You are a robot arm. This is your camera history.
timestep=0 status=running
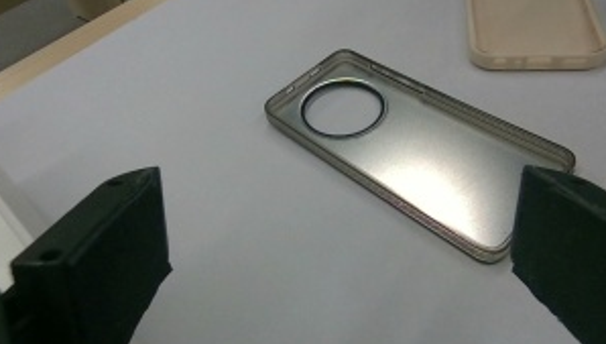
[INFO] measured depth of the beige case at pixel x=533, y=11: 13 in
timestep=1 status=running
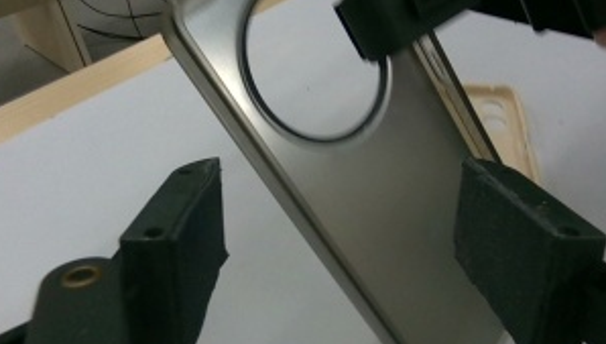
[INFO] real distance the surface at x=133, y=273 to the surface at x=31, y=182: 12 in
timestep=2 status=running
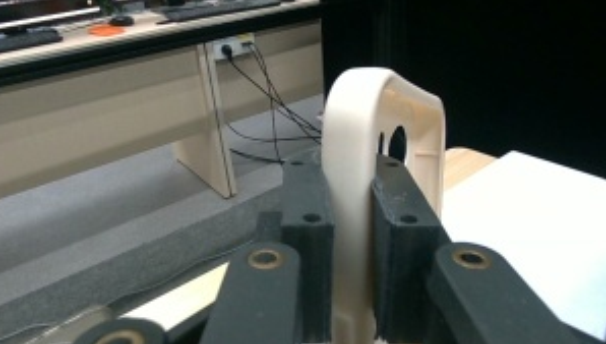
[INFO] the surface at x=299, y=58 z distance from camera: 73 in
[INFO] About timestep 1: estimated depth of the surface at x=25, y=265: 11 in
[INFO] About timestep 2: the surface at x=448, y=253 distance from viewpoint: 3 in
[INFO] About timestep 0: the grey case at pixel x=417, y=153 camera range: 10 in
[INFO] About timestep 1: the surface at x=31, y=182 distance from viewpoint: 13 in
